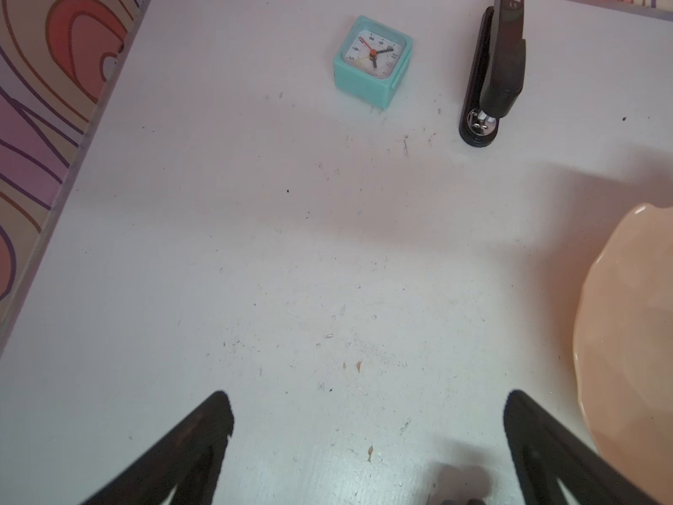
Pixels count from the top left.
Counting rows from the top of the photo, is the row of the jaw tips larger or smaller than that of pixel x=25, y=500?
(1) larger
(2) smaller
2
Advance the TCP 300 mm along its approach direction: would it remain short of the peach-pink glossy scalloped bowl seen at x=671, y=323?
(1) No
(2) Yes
1
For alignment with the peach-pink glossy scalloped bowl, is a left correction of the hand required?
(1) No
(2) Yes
1
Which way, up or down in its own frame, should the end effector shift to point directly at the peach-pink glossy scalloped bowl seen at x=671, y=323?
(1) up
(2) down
2
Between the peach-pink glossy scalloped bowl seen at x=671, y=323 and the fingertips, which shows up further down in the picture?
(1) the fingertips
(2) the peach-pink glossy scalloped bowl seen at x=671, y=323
1
